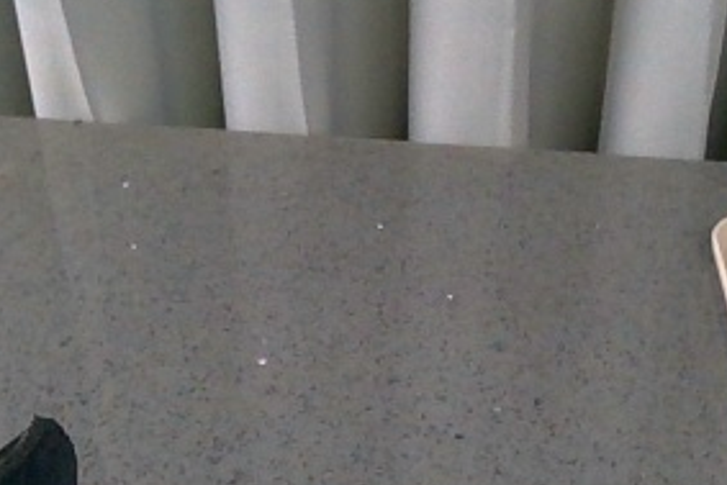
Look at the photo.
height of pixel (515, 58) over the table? It's 6.4 centimeters up.
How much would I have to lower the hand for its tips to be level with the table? The tips are 23.4 centimeters up.
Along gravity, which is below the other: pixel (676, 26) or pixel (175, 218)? It's pixel (175, 218).
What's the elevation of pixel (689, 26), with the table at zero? Its height is 9.2 centimeters.
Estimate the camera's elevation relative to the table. The camera is at 30.4 centimeters.
